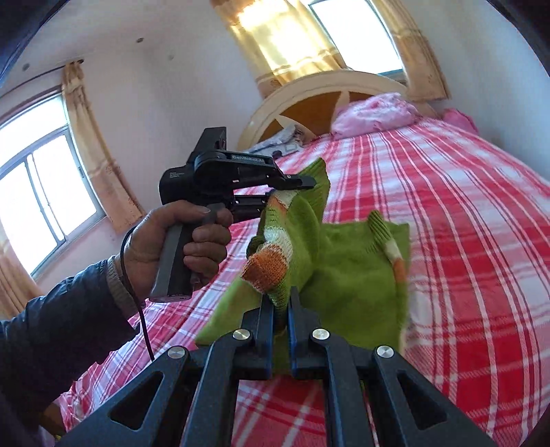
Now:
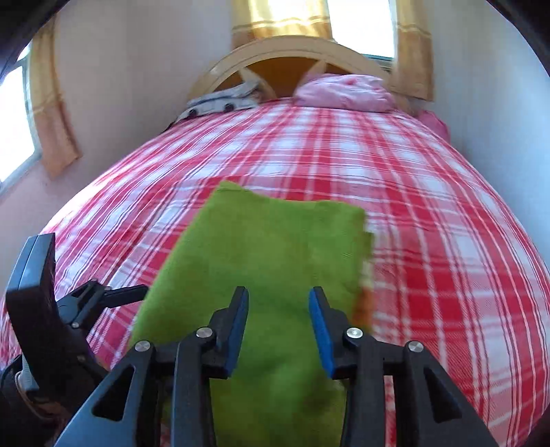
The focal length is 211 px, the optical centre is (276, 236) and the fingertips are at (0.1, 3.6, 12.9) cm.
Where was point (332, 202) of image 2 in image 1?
[376, 211]
